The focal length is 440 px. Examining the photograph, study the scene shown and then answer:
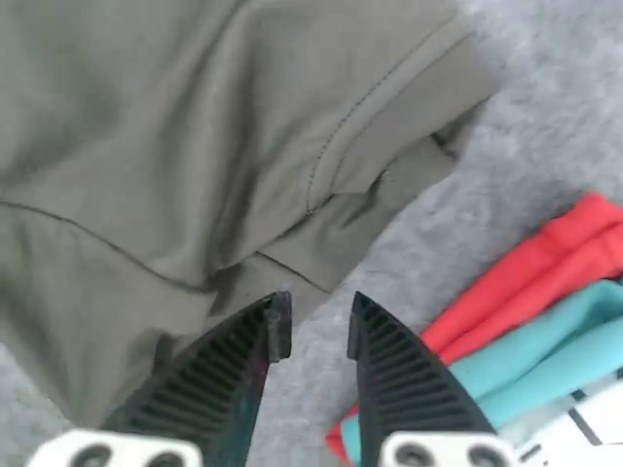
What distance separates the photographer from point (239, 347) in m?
0.106

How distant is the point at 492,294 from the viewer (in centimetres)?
18.6

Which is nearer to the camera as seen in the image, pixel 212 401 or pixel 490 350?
pixel 212 401

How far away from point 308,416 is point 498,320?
98 mm

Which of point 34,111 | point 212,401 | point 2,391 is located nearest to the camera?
point 212,401

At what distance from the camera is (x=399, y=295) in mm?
194

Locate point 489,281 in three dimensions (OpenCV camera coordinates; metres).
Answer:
(0.072, 0.021, 0.189)

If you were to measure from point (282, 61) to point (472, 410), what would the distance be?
0.127 metres

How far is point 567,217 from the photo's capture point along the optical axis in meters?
0.180

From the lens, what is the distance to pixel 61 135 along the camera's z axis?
15.7 cm

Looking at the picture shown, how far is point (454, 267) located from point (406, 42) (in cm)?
9.5

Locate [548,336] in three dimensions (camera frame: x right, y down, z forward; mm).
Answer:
(93, 42, 180)

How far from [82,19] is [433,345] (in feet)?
0.602

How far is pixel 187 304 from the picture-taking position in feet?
0.543

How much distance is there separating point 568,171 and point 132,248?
0.584 ft

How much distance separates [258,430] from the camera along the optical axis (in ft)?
0.676

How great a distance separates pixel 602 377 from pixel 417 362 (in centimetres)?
11.5

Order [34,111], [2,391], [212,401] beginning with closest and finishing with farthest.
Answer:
[212,401], [34,111], [2,391]

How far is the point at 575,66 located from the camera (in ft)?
0.568

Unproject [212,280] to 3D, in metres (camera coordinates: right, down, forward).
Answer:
(-0.042, 0.018, 0.170)

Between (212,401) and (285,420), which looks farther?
(285,420)

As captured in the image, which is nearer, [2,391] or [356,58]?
[356,58]

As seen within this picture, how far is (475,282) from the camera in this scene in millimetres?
194
